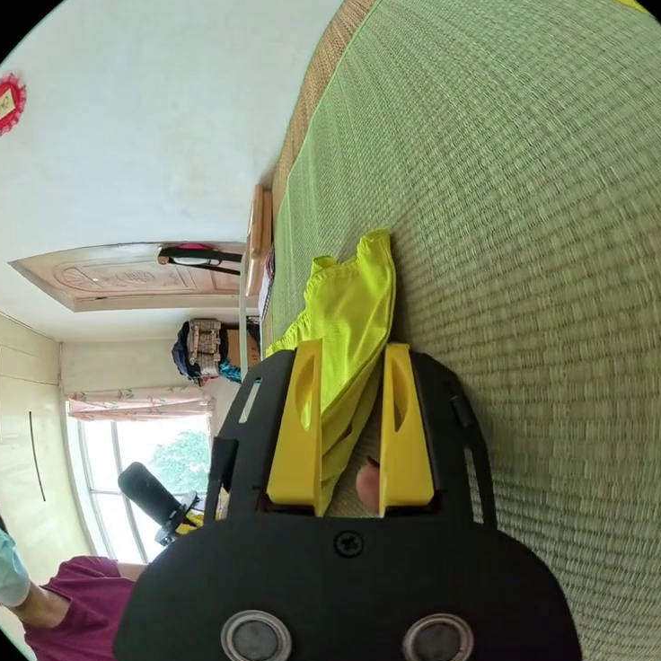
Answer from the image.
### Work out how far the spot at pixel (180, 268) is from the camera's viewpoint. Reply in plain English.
The spot at pixel (180, 268) is at a depth of 6.1 ft.

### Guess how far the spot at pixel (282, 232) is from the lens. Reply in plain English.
By my estimate, the spot at pixel (282, 232) is 2.7 ft from the camera.

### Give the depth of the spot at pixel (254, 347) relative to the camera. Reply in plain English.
The spot at pixel (254, 347) lies at roughly 10.0 ft from the camera.

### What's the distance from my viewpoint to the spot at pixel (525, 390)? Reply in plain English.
The camera is separated from the spot at pixel (525, 390) by 0.3 ft.

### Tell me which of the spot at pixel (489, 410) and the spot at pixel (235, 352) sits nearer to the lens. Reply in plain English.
Between the spot at pixel (489, 410) and the spot at pixel (235, 352), the one that comes first in depth is the spot at pixel (489, 410).

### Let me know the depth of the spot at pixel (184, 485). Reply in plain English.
Relative to the camera, the spot at pixel (184, 485) sits at a depth of 10.3 ft.

